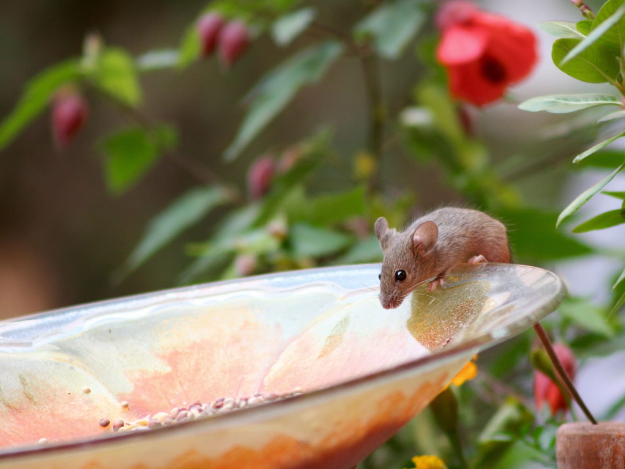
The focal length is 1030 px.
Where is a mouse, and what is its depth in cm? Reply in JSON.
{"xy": [437, 249], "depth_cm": 45.1}
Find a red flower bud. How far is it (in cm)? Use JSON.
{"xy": [483, 52], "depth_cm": 60.5}
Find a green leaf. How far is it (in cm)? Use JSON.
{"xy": [283, 90], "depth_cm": 65.7}
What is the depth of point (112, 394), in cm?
42.0
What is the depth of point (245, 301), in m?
0.441
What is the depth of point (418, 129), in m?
0.730
